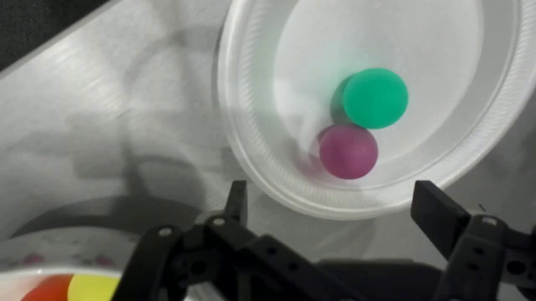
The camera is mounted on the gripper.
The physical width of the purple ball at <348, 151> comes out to 1.5 in.
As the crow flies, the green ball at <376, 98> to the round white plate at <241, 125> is 3.5 in.
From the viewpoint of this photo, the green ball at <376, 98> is 7.8 in away.
